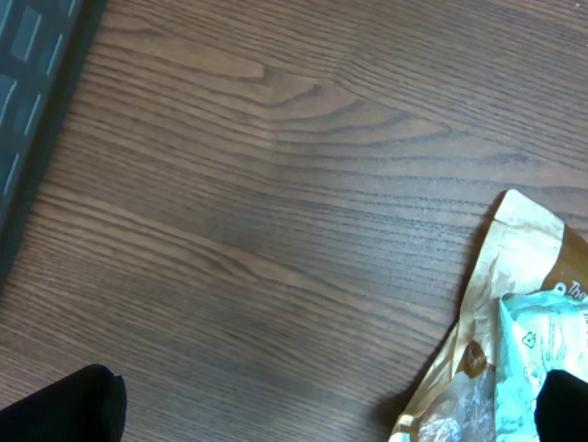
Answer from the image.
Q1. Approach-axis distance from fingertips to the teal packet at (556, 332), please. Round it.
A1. 12 centimetres

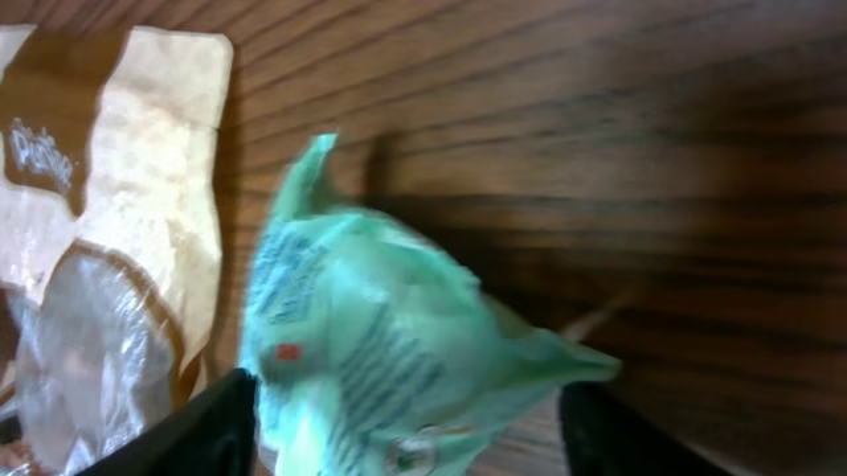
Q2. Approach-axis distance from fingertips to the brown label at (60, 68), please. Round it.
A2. 9 centimetres

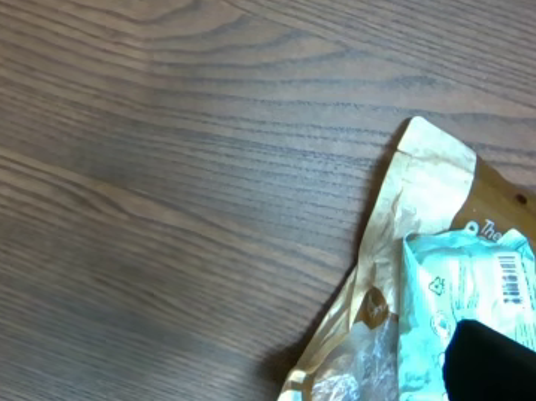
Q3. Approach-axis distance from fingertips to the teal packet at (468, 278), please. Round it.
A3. 12 centimetres

